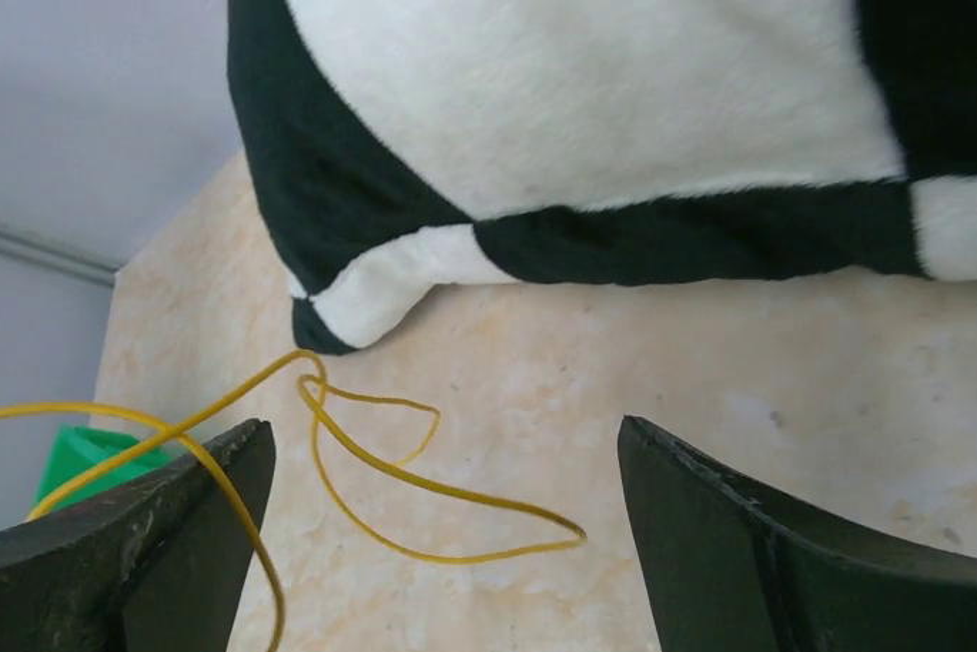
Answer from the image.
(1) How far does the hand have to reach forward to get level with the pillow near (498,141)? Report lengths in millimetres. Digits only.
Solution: 86
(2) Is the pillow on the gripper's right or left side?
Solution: right
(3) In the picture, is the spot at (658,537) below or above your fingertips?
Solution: below
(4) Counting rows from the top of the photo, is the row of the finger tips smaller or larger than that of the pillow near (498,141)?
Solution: larger
